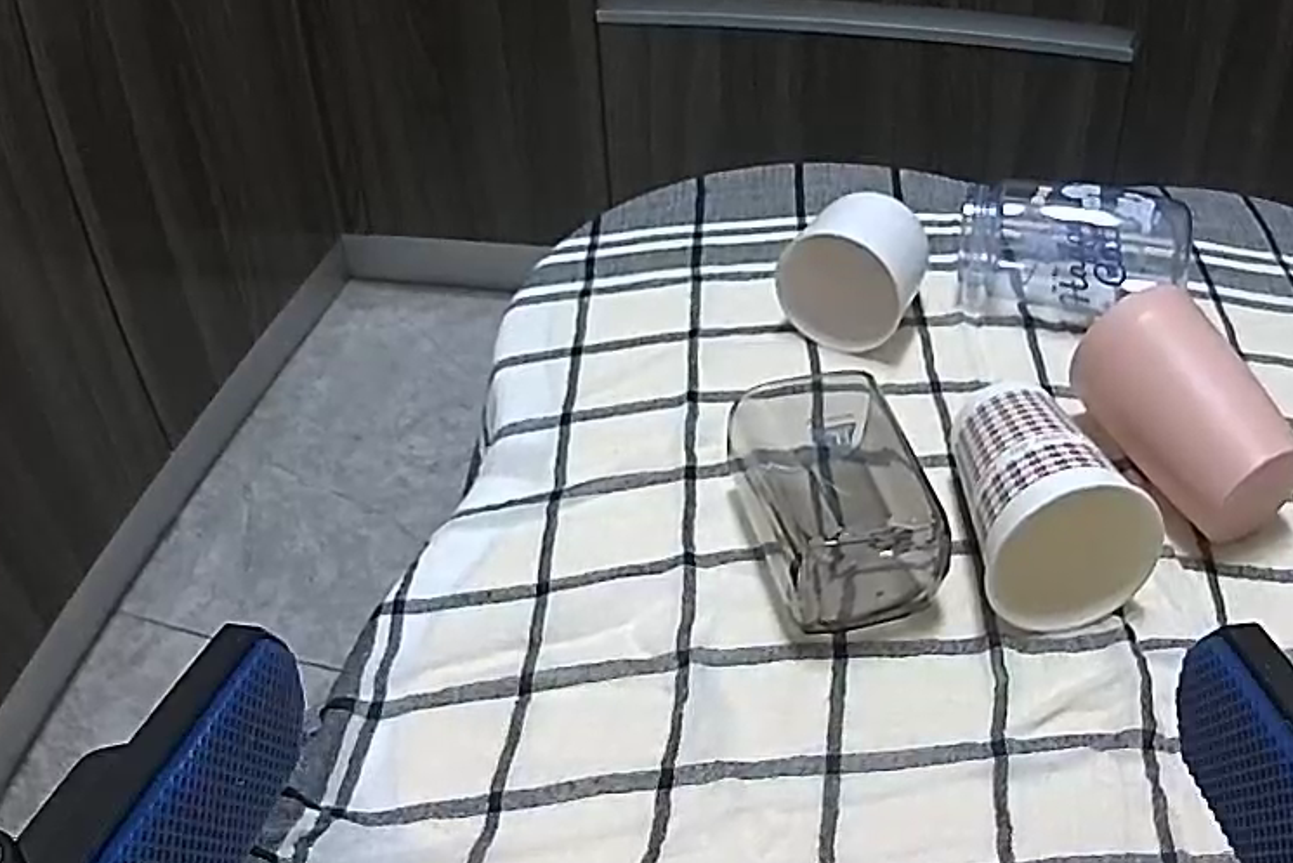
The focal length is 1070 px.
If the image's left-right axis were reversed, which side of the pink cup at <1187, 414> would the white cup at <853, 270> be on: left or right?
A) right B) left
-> A)
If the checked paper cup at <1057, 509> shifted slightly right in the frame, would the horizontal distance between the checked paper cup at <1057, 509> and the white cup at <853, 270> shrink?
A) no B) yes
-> A)
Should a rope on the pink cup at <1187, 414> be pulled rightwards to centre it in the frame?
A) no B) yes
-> A)
